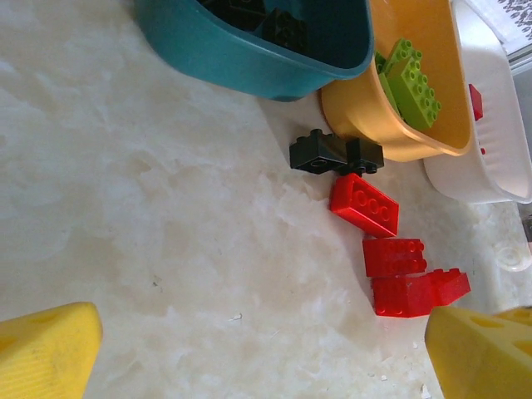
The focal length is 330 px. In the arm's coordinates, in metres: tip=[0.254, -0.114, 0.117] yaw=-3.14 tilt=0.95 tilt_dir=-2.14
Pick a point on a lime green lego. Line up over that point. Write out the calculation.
Lime green lego: at (418, 105)
Where the gripper would land: (144, 311)
Error right in the picture: about 0.216 m
Error up in the picture: about 0.183 m
Picture right, in the arm's axes = (cos(yaw), sin(yaw)) = (cos(-3.14), sin(-3.14)) = (-1.000, -0.002)
Picture up, in the arm's axes = (-sin(yaw), cos(yaw)) = (0.002, -1.000)
Move = error right * picture right + error up * picture up = 0.216 * (-1.000, -0.002) + 0.183 * (0.002, -1.000) = (-0.216, -0.183) m
Goal = tip + move = (0.254, -0.114) + (-0.216, -0.183) = (0.038, -0.297) m
Distance to move = sqrt((-0.216)^2 + (-0.183)^2) = 0.283 m
Lined up to begin with (within 0.02 m)? 0.283 >= 0.02, so no
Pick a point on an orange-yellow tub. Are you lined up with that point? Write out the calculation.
Orange-yellow tub: at (357, 108)
Where the gripper would land: (144, 311)
Error right in the picture: about 0.134 m
Error up in the picture: about 0.152 m
Picture right, in the arm's axes = (cos(yaw), sin(yaw)) = (cos(-3.14), sin(-3.14)) = (-1.000, -0.002)
Picture up, in the arm's axes = (-sin(yaw), cos(yaw)) = (0.002, -1.000)
Move = error right * picture right + error up * picture up = 0.134 * (-1.000, -0.002) + 0.152 * (0.002, -1.000) = (-0.134, -0.152) m
Goal = tip + move = (0.254, -0.114) + (-0.134, -0.152) = (0.120, -0.266) m
Distance to move = sqrt((-0.134)^2 + (-0.152)^2) = 0.203 m
Lined up (within 0.02 m)? 0.203 >= 0.02, so no
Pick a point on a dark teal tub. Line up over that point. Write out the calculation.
Dark teal tub: at (202, 46)
Where the gripper would land: (144, 311)
Error right in the picture: about 0.000 m
Error up in the picture: about 0.139 m
Picture right, in the arm's axes = (cos(yaw), sin(yaw)) = (cos(-3.14), sin(-3.14)) = (-1.000, -0.002)
Picture up, in the arm's axes = (-sin(yaw), cos(yaw)) = (0.002, -1.000)
Move = error right * picture right + error up * picture up = 0.000 * (-1.000, -0.002) + 0.139 * (0.002, -1.000) = (0.000, -0.139) m
Goal = tip + move = (0.254, -0.114) + (0.000, -0.139) = (0.254, -0.253) m
Distance to move = sqrt(0.000^2 + (-0.139)^2) = 0.139 m
Lined up to begin with (within 0.02 m)? 0.139 >= 0.02, so no
